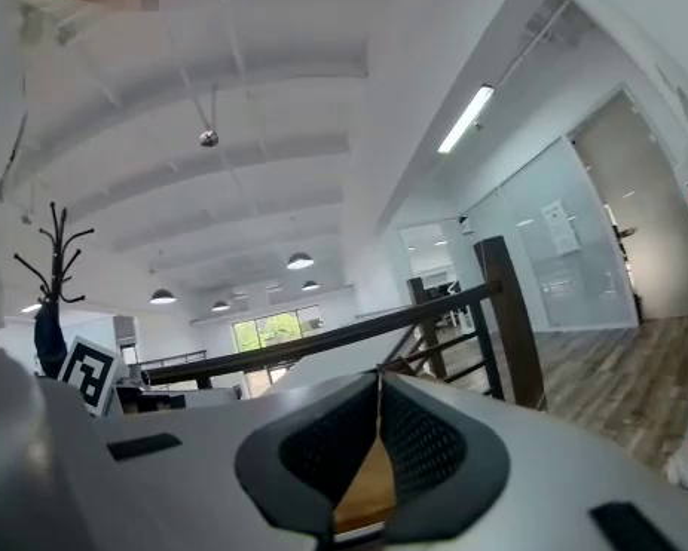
What distance is the surface at x=250, y=86 from the camera at? A rough figure will do.
Answer: Its depth is about 6 ft.
Tell me which of the surface at x=491, y=275 and the surface at x=586, y=193 is more distant from the lens.
Answer: The surface at x=586, y=193 is farther.
How far is the surface at x=568, y=239 from the surface at x=250, y=86? A rough figure will do.
Answer: Around 14 ft, point to point.
